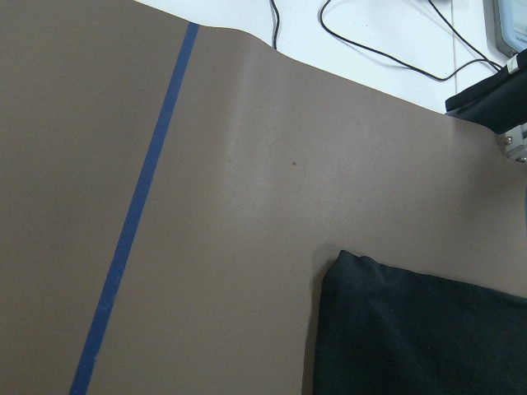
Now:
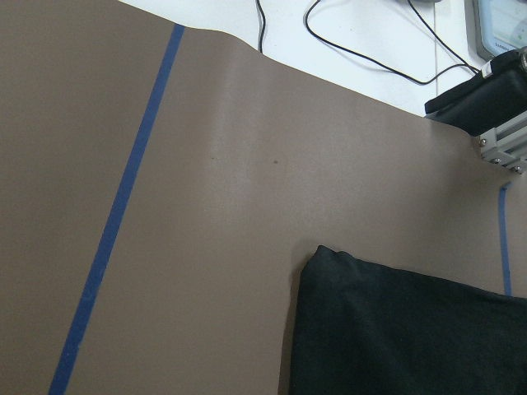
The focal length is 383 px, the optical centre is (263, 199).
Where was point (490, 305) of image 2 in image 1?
[519, 311]
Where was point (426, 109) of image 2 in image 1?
[447, 106]
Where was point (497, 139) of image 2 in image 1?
[523, 137]
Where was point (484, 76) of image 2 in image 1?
[510, 71]
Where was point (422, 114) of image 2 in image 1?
[443, 112]
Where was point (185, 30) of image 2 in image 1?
[200, 28]
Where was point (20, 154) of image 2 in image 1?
[34, 159]
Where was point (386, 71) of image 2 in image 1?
[405, 67]
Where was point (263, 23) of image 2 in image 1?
[277, 20]
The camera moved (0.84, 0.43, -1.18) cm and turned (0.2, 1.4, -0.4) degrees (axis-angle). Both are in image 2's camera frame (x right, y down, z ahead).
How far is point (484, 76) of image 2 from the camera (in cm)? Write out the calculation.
In image 1: (510, 71)
Lens distortion: small
Corrected for the turn = (510, 71) rotated by (-0.2, -1.4, 0.4) degrees = (498, 76)
Disparity in x = 498 - 484 = 14 px
Pixels from centre = 498 - 263 = 235 px
Depth = (focal length × move right - pixels from centre × move ahead) / disparity = (383 × 0.84 - 235 × (-1.18)) / 14 = (321.72 - (-277.3)) / 14 = 599.02 / 14 = 42.8 cm
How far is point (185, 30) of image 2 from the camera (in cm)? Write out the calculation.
In image 1: (200, 28)
Lens distortion: small
Corrected for the turn = (200, 28) rotated by (-0.2, -1.4, 0.4) degrees = (192, 28)
Disparity in x = 192 - 185 = 7 px, too small to triangulate
Depth ≈ 37.7 cm
